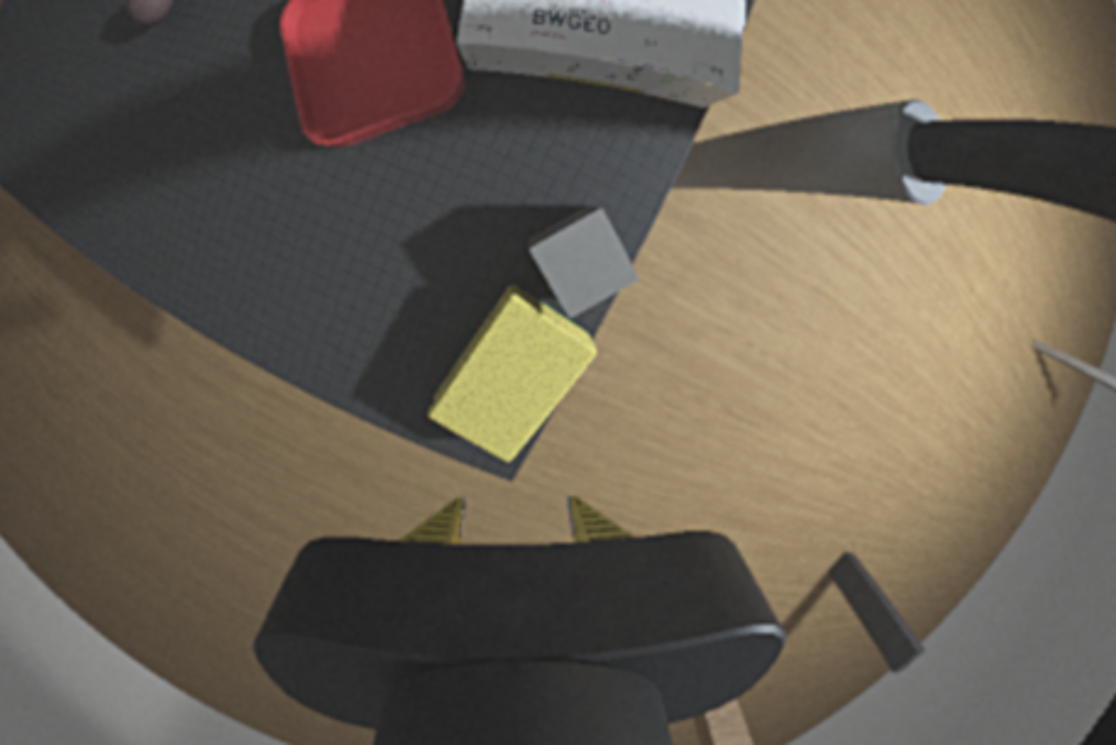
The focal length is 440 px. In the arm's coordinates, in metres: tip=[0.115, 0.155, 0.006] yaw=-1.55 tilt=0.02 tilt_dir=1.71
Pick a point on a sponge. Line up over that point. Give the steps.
Sponge: pixel (511, 374)
Going straight down, the gripper lands at: (517, 389)
Offset right in the picture ≈ -0.004 m
Offset up in the picture ≈ 0.010 m
Picture right, in the arm's axes = (cos(yaw), sin(yaw)) = (cos(-1.55), sin(-1.55)) = (0.021, -1.000)
Picture up, in the arm's axes = (-sin(yaw), cos(yaw)) = (1.000, 0.021)
Move = offset right × picture right + offset up × picture up = -0.004 × (0.021, -1.000) + 0.010 × (1.000, 0.021) = (0.010, 0.004) m
Goal = tip + move = (0.115, 0.155) + (0.010, 0.004) = (0.125, 0.159) m
Distance to move = √(0.010² + 0.004²) = 0.011 m
Already lined up (within 0.02 m)? 0.011 < 0.02, so yes
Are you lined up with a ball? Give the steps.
Ball: pixel (150, 3)
Going straight down, the gripper lands at: (517, 389)
Offset right in the picture ≈ -0.283 m
Offset up in the picture ≈ 0.296 m
Picture right, in the arm's axes = (cos(yaw), sin(yaw)) = (cos(-1.55), sin(-1.55)) = (0.021, -1.000)
Picture up, in the arm's axes = (-sin(yaw), cos(yaw)) = (1.000, 0.021)
Move = offset right × picture right + offset up × picture up = -0.283 × (0.021, -1.000) + 0.296 × (1.000, 0.021) = (0.290, 0.289) m
Goal = tip + move = (0.115, 0.155) + (0.290, 0.289) = (0.405, 0.444) m
Distance to move = √(0.290² + 0.289²) = 0.409 m
Lined up (within 0.02 m)? 0.409 ≥ 0.02, so no
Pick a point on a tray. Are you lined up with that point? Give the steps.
Tray: pixel (372, 50)
Going straight down, the gripper lands at: (517, 389)
Offset right in the picture ≈ -0.095 m
Offset up in the picture ≈ 0.217 m
Picture right, in the arm's axes = (cos(yaw), sin(yaw)) = (cos(-1.55), sin(-1.55)) = (0.021, -1.000)
Picture up, in the arm's axes = (-sin(yaw), cos(yaw)) = (1.000, 0.021)
Move = offset right × picture right + offset up × picture up = -0.095 × (0.021, -1.000) + 0.217 × (1.000, 0.021) = (0.215, 0.100) m
Goal = tip + move = (0.115, 0.155) + (0.215, 0.100) = (0.330, 0.255) m
Distance to move = √(0.215² + 0.100²) = 0.237 m
Lined up (within 0.02 m)? 0.237 ≥ 0.02, so no
